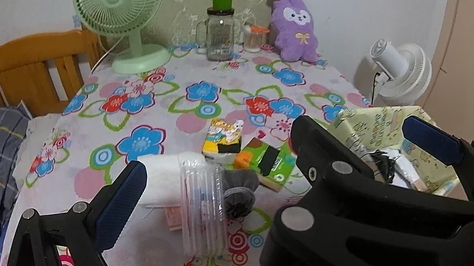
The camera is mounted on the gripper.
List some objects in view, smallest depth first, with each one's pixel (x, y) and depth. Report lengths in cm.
- clear plastic air-column packaging: [204, 221]; 18.4 cm
- gray cloth pouch: [240, 186]; 22.4 cm
- green box: [250, 156]; 27.0 cm
- yellow box: [222, 142]; 29.6 cm
- glass jar: [218, 27]; 51.9 cm
- cotton swab container: [255, 36]; 60.4 cm
- white electric fan: [407, 69]; 60.9 cm

